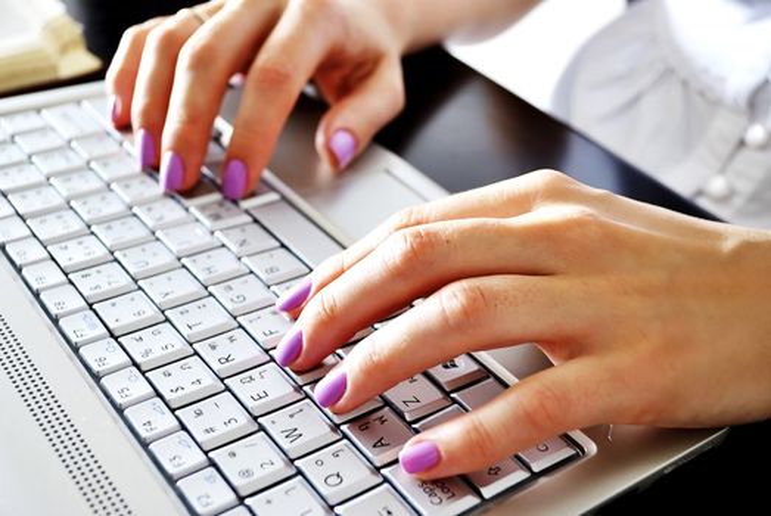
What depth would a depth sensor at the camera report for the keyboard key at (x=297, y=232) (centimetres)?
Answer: 55.0 cm
